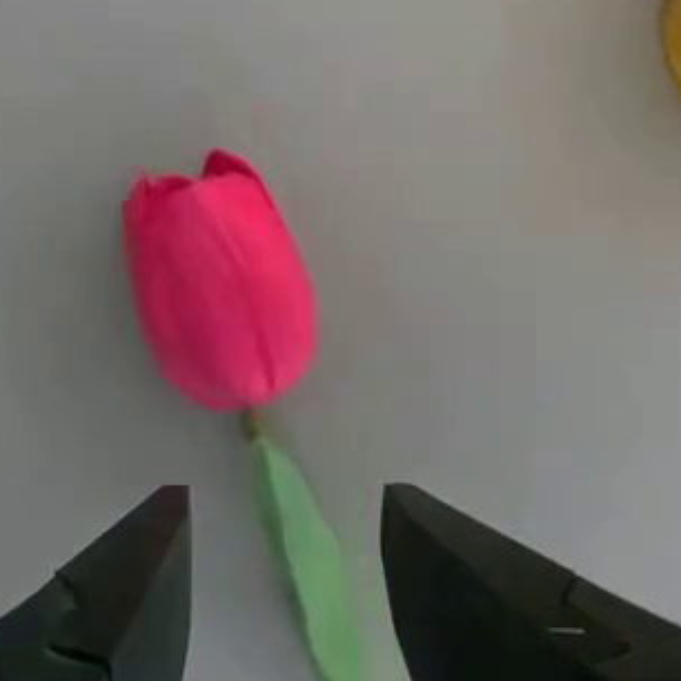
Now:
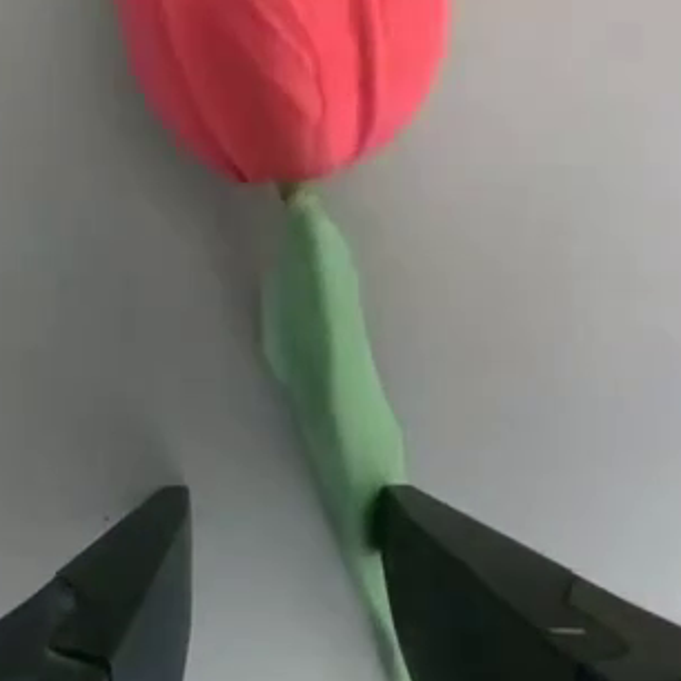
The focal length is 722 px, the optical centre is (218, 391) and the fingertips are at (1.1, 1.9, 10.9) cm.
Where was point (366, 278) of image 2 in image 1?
[306, 472]
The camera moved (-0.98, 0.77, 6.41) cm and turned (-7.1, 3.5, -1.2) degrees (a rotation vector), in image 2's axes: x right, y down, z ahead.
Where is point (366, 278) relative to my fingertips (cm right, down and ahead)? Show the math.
Match in image 1: (306, 472)
Lens distortion: small
Corrected for the turn = (306, 472) rotated by (7.1, -3.5, 1.2) degrees = (260, 383)
Shift in x = 260 − 366 = -106 px
Pixels from centre = 260 − 218 = 42 px
Depth = (focal length × move right − pixels from centre × move ahead) / shift = (722 × (-0.98) − 42 × 6.41) / (-106) = (-707.56 − 269.22) / (-106) = -976.78 / (-106) = 9.2 cm
Right of the camera = (x − centre x) × depth / focal length = (366 − 218) × 9.2 / 722 = 1.9 cm
Down from the camera = (y − centre y) × depth / focal length = (278 − 391) × 9.2 / 722 = -1.4 cm
Offset = (right, down, depth) − fingertips = (1.9, -1.4, 9.2) − (1.1, 1.9, 10.9) = (0.8, -3.3, -1.7) cm
Between the fingers? no
